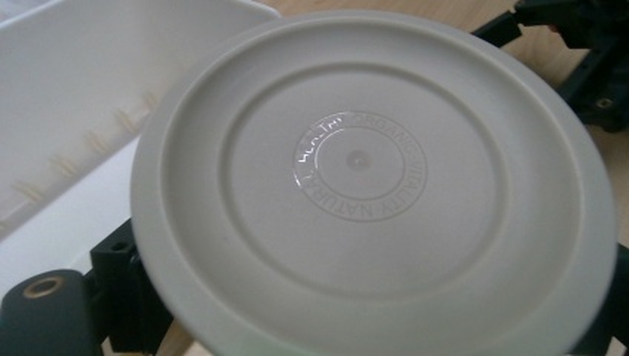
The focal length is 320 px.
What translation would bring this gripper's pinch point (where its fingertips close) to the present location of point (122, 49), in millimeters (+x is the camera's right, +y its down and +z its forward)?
(-136, -92, 96)

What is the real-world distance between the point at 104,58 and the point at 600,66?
0.294 meters

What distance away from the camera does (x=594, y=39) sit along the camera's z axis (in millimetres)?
191

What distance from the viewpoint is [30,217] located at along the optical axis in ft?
0.669

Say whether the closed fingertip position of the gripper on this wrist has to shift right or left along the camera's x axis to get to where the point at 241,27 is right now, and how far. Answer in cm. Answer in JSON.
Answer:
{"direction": "left", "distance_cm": 5.2}

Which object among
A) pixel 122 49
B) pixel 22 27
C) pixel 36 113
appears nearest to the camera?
pixel 22 27

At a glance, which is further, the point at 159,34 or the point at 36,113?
the point at 159,34

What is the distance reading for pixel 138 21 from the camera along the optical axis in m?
0.206

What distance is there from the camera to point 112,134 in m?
0.226

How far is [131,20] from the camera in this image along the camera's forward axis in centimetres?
20.4

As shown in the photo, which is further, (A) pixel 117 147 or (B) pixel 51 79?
(A) pixel 117 147

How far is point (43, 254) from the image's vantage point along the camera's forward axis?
0.192m

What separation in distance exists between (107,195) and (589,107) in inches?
11.64

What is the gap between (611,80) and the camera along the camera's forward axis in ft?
0.582

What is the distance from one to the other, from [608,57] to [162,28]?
0.268 m

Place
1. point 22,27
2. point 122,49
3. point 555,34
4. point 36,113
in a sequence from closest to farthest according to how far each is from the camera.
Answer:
1. point 22,27
2. point 36,113
3. point 122,49
4. point 555,34

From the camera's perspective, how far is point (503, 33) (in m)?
0.251

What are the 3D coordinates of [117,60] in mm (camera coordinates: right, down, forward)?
(-130, -78, 211)

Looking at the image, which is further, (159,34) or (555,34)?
(555,34)

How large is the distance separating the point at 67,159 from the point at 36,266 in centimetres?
6.8

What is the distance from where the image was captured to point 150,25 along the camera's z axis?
21.0cm

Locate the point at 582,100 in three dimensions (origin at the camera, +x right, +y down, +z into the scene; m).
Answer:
(0.149, -0.044, 0.178)

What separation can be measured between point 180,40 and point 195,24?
2.1 cm

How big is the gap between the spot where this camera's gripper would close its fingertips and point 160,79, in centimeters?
19.0

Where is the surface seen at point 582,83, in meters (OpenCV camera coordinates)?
(0.147, -0.052, 0.176)

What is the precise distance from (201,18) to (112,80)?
7.5cm
